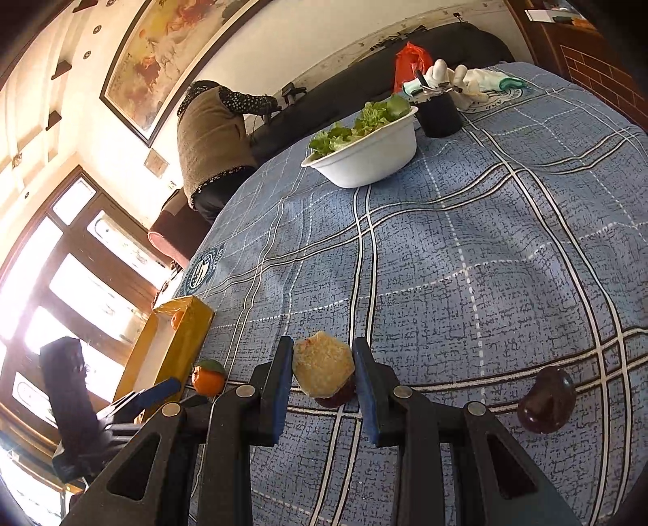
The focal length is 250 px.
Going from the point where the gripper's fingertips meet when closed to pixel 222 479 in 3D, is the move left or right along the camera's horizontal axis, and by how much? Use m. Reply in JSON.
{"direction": "left", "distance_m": 0.024}

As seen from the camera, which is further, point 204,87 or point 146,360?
point 204,87

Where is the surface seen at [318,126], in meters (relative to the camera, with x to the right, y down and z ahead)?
(-0.011, -0.919, 1.285)

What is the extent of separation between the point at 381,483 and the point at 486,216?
0.186 m

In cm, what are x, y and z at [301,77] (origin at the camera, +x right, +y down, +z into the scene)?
(-11.9, -131.3, 121.4)

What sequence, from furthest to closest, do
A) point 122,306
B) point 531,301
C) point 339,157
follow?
point 122,306 → point 339,157 → point 531,301

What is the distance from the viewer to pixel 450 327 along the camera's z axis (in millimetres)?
130

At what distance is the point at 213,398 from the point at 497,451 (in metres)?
0.255

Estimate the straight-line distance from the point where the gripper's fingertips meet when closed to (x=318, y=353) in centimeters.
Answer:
1.5

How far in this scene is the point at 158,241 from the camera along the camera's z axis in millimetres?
1297

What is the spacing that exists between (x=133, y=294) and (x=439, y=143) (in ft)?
11.411

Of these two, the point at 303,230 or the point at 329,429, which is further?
the point at 303,230

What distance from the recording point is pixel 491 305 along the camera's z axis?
0.117m

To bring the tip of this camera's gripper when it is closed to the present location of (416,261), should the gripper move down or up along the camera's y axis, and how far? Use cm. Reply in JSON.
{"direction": "up", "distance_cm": 4.9}

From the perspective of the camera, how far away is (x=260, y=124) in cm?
147.9

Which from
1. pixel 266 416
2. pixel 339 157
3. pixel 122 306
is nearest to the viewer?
pixel 266 416

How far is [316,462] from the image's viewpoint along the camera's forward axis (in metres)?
0.125

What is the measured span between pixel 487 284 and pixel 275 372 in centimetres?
12.6

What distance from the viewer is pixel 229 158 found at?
923 mm

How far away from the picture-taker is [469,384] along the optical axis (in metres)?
0.104

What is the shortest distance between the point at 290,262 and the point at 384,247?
4.63 inches

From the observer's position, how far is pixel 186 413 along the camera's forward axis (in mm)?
67

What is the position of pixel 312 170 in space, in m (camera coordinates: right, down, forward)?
(-0.016, -0.209, 0.443)

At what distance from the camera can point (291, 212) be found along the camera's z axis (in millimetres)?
352

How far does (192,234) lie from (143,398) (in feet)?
4.645

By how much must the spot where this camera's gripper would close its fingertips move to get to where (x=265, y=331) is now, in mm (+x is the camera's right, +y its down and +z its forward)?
(-55, 15, 108)

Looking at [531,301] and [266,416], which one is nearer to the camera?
[266,416]
